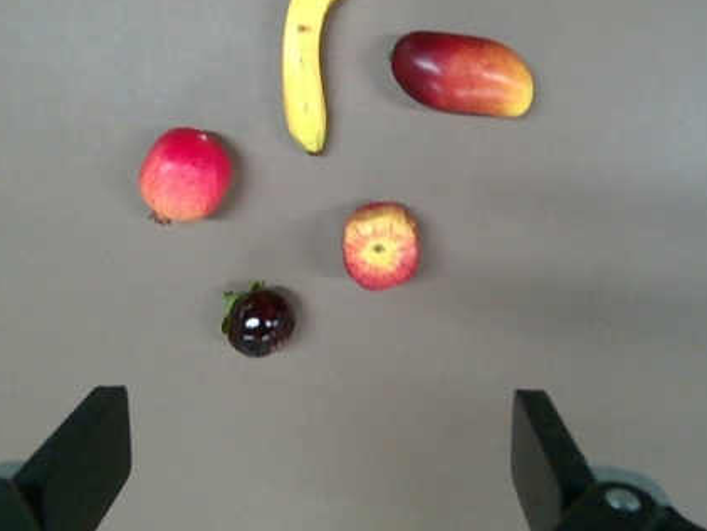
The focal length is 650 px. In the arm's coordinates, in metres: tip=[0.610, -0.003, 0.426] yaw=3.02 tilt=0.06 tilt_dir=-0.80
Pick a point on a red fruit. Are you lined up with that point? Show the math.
Red fruit: pixel (185, 170)
Spot straight below the gripper: (369, 228)
Error right in the picture ≈ -0.148 m
Error up in the picture ≈ 0.050 m
Picture right, in the arm's axes = (cos(yaw), sin(yaw)) = (cos(3.02), sin(3.02)) = (-0.993, 0.121)
Picture up, in the arm's axes = (-sin(yaw), cos(yaw)) = (-0.121, -0.993)
Move = error right × picture right + error up × picture up = -0.148 × (-0.993, 0.121) + 0.050 × (-0.121, -0.993) = (0.141, -0.068) m
Goal = tip + move = (0.610, -0.003) + (0.141, -0.068) = (0.751, -0.071) m
Distance to move = √(0.141² + (-0.068)²) = 0.157 m
Lined up (within 0.02 m)? 0.157 ≥ 0.02, so no
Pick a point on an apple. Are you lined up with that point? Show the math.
Apple: pixel (380, 246)
Spot straight below the gripper: (369, 228)
Error right in the picture ≈ 0.009 m
Error up in the picture ≈ -0.014 m
Picture right, in the arm's axes = (cos(yaw), sin(yaw)) = (cos(3.02), sin(3.02)) = (-0.993, 0.121)
Picture up, in the arm's axes = (-sin(yaw), cos(yaw)) = (-0.121, -0.993)
Move = error right × picture right + error up × picture up = 0.009 × (-0.993, 0.121) + (-0.014) × (-0.121, -0.993) = (-0.007, 0.015) m
Goal = tip + move = (0.610, -0.003) + (-0.007, 0.015) = (0.603, 0.012) m
Distance to move = √((-0.007)² + 0.015²) = 0.017 m
Lined up (within 0.02 m)? 0.017 < 0.02, so yes
